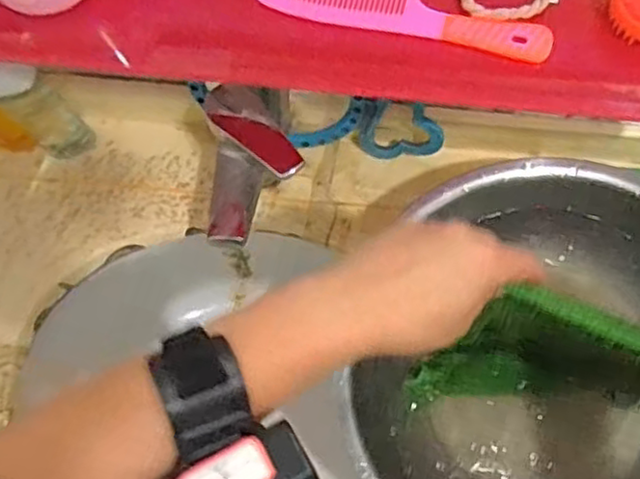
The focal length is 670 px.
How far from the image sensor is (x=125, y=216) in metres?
0.689

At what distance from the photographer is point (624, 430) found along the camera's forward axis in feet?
1.794

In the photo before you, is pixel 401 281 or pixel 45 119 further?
pixel 45 119

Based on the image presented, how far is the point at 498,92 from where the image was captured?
0.518m

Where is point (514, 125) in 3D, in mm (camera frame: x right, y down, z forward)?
(187, -109, 634)

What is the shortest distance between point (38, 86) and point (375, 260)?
41.5 cm

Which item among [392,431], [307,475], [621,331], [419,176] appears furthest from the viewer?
[419,176]

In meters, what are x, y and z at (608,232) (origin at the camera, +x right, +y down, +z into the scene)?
(0.267, -0.006, 0.594)

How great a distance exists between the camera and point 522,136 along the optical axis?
64.1 cm

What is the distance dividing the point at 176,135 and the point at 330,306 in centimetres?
43.8

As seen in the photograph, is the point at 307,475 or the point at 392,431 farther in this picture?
the point at 392,431

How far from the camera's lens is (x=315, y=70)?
1.965ft

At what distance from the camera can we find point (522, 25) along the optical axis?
43.8cm

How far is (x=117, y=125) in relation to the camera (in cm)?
73.2

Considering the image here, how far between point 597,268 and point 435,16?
0.291 meters

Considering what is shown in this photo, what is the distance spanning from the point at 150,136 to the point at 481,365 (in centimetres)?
40.6

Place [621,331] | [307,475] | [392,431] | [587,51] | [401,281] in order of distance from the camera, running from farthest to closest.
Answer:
[392,431] → [587,51] → [621,331] → [401,281] → [307,475]

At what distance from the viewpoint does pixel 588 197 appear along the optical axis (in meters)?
0.592

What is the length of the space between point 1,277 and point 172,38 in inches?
11.29

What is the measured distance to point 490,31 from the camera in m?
0.442

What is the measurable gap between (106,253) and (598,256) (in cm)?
46.9

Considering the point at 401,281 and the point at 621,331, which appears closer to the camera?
the point at 401,281

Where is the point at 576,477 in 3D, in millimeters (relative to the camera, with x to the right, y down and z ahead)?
(214, 199, 530)
